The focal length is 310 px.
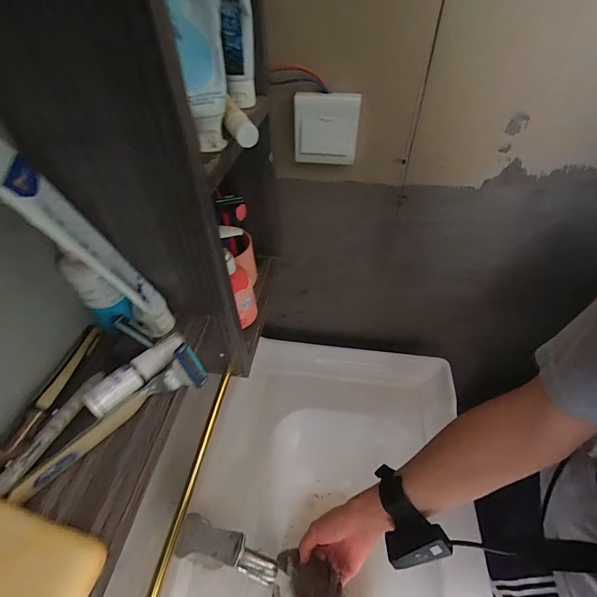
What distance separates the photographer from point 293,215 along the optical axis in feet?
1.824

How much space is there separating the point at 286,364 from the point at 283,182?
41.1cm

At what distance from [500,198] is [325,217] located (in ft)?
0.906

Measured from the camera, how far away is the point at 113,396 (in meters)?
0.225

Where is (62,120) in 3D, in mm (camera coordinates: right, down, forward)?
(-138, -104, 184)

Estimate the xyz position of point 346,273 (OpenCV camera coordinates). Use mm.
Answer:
(99, -50, 647)

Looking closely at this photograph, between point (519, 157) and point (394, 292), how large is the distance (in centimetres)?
30.9

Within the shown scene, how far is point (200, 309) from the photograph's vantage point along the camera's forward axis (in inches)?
11.72

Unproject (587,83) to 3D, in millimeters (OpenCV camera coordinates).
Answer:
(389, -288, 423)

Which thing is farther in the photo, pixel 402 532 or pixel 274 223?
pixel 274 223

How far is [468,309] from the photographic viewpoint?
68.0 centimetres

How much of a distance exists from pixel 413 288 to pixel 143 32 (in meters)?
0.604

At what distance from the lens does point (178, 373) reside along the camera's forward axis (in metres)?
0.243

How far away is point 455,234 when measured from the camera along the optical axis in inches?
21.66

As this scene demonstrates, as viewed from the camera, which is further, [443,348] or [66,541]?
[443,348]

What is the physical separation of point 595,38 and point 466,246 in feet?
0.999

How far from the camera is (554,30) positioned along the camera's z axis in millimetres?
406

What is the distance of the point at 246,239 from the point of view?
42.2 cm

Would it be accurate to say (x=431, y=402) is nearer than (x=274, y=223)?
No

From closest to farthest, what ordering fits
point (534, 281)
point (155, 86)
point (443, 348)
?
point (155, 86) < point (534, 281) < point (443, 348)

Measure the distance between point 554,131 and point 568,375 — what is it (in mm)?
347

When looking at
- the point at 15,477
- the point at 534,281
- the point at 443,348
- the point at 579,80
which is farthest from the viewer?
the point at 443,348

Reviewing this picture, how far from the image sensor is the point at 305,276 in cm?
65.6
